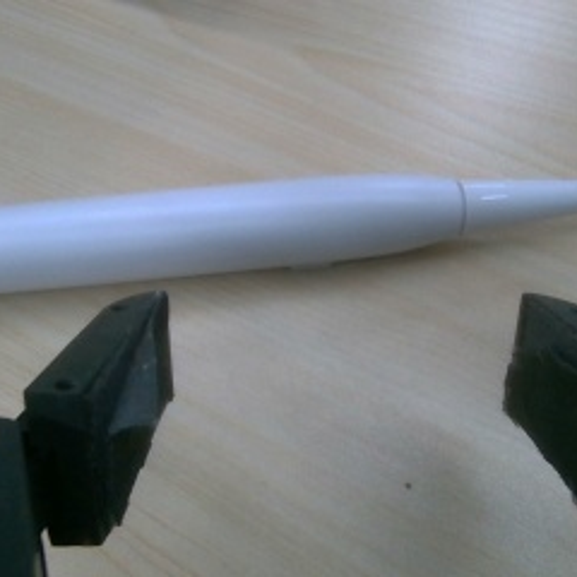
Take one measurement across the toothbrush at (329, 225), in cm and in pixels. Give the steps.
Actual span ~ 2.3 cm
Endpoints: (325, 179), (332, 260)
Span in the image = sqrt((332 - 325)**2 + (260 - 179)**2) = 81 px
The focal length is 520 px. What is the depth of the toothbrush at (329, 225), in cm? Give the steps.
Distance = focal length * actual span / span in the image = 520 * 2.3 / 81 = 14.8 cm
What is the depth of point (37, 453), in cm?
6.5
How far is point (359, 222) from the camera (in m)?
0.146
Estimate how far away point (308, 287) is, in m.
0.157
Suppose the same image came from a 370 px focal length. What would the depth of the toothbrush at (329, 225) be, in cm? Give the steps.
Distance = focal length * actual span / span in the image = 370 * 2.3 / 81 = 10.5 cm
